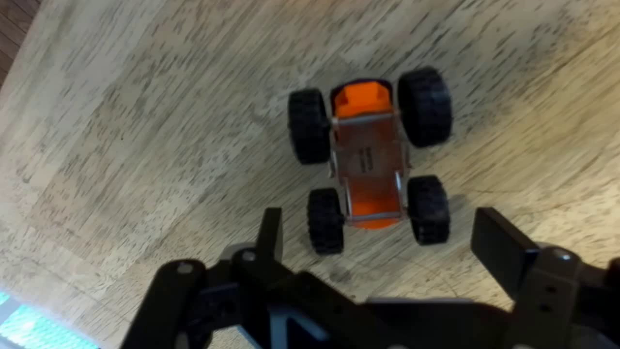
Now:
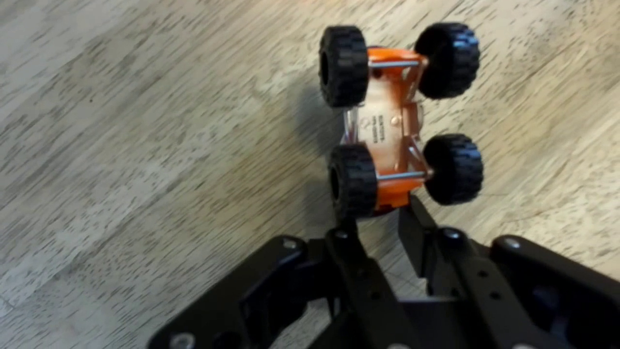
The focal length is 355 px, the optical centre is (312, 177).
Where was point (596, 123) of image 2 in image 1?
out of view
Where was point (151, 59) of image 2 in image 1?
[159, 98]
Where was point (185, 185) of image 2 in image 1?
[213, 198]
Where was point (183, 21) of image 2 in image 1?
[177, 61]
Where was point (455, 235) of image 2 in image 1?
on the gripper
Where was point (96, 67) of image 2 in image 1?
[117, 110]
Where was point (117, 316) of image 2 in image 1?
hidden
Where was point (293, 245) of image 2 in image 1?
on the gripper
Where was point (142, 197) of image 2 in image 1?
[182, 207]
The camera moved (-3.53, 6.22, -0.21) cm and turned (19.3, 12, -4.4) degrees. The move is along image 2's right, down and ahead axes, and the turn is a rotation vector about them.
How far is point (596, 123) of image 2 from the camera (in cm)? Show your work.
In image 1: out of view, so can't triangulate
Estimated depth ≈ 17.1 cm
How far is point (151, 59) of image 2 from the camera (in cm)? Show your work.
In image 1: (159, 98)
Lens distortion: small
Corrected for the turn = (159, 98) rotated by (-19.3, -12, 4.4) degrees = (68, 202)
Shift in y = 202 - 59 = 143 px
Pixels from centre = 202 - 177 = 25 px
Depth = (focal length × move down - pixels from centre × move ahead) / shift = (355 × 6.22 - 25 × (-0.21)) / 143 = (2208.1 - (-5.25)) / 143 = 2213.35 / 143 = 15.5 cm
